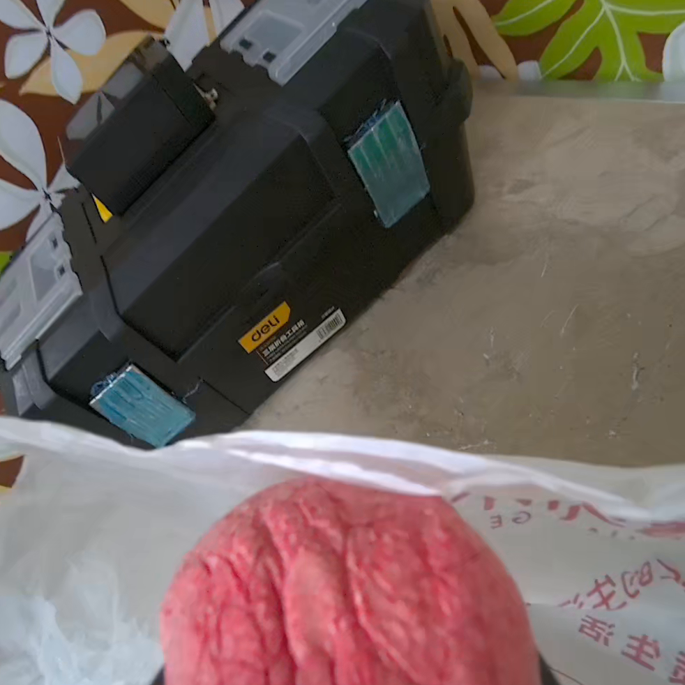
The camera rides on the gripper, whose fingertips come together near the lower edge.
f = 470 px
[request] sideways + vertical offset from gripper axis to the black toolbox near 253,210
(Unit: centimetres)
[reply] It's 3.8 centimetres left and 5.8 centimetres up.
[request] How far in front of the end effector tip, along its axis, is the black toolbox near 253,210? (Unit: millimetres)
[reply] Estimated 284 millimetres.
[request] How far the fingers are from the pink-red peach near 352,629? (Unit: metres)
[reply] 0.033 metres, roughly.
